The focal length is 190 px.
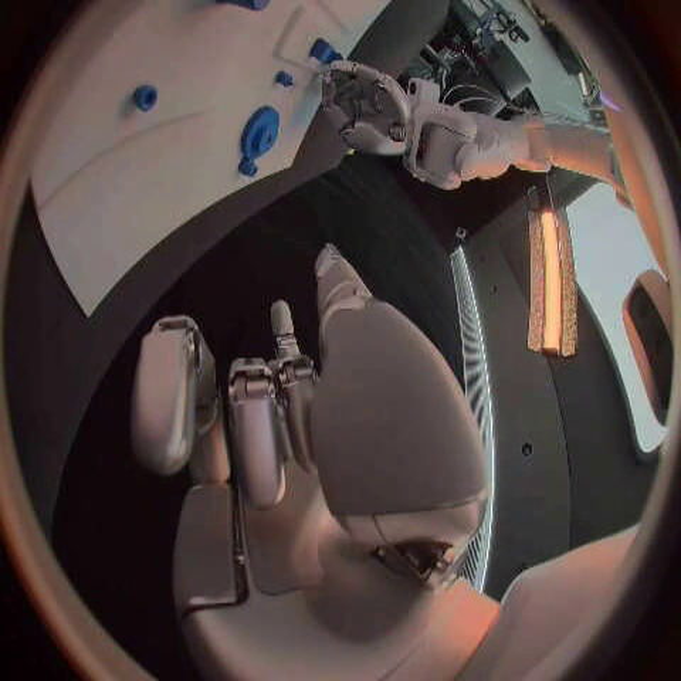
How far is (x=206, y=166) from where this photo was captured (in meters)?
0.148

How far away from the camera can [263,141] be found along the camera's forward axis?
17.7 centimetres

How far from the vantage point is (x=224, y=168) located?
176 millimetres

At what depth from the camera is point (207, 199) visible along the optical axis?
0.616ft

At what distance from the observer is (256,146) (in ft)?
0.590

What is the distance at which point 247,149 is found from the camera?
17.4cm

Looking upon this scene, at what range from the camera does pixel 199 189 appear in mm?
162

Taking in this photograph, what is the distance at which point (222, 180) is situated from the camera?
0.618 feet

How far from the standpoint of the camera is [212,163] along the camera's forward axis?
15.3cm
